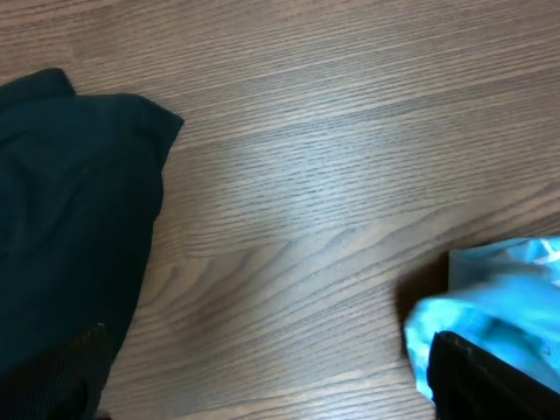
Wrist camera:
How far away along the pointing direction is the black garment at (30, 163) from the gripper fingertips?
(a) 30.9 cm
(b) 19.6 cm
(b) 19.6 cm
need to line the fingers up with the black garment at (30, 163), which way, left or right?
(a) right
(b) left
(b) left
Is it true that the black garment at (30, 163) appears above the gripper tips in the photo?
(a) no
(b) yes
(b) yes
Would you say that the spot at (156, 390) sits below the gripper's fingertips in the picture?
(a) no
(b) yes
(b) yes
